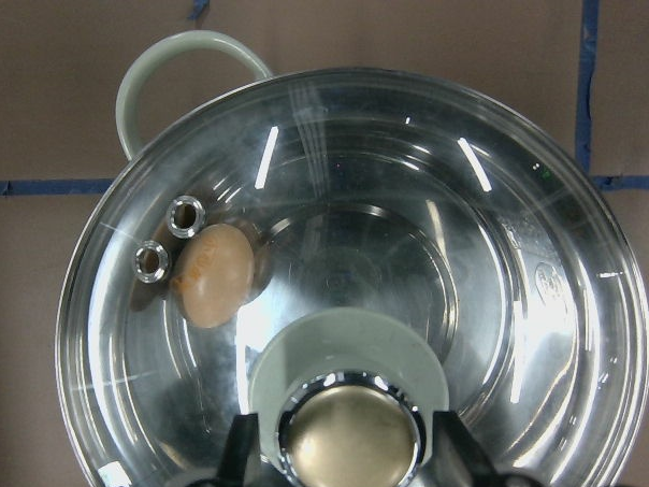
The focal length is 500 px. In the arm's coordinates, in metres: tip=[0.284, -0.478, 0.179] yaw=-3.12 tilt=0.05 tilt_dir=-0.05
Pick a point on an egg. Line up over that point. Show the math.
Egg: at (211, 284)
Spot straight below the gripper: (345, 441)
Offset right in the picture ≈ -0.067 m
Offset up in the picture ≈ 0.037 m
Picture right, in the arm's axes = (cos(yaw), sin(yaw)) = (cos(-3.12), sin(-3.12)) = (-1.000, -0.022)
Picture up, in the arm's axes = (-sin(yaw), cos(yaw)) = (0.022, -1.000)
Move = offset right × picture right + offset up × picture up = -0.067 × (-1.000, -0.022) + 0.037 × (0.022, -1.000) = (0.068, -0.036) m
New position = tip + move = (0.284, -0.478) + (0.068, -0.036) = (0.352, -0.514) m
Distance to move = √(0.068² + (-0.036)²) = 0.077 m
Lined up before moving (within 0.02 m)? 0.077 ≥ 0.02, so no
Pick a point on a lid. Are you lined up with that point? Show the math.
Lid: at (461, 212)
Spot straight below the gripper: (345, 441)
Offset right in the picture ≈ 0.063 m
Offset up in the picture ≈ 0.072 m
Picture right, in the arm's axes = (cos(yaw), sin(yaw)) = (cos(-3.12), sin(-3.12)) = (-1.000, -0.022)
Picture up, in the arm's axes = (-sin(yaw), cos(yaw)) = (0.022, -1.000)
Move = offset right × picture right + offset up × picture up = 0.063 × (-1.000, -0.022) + 0.072 × (0.022, -1.000) = (-0.061, -0.073) m
New position = tip + move = (0.284, -0.478) + (-0.061, -0.073) = (0.223, -0.551) m
Distance to move = √((-0.061)² + (-0.073)²) = 0.095 m
Lined up (within 0.02 m)? 0.095 ≥ 0.02, so no
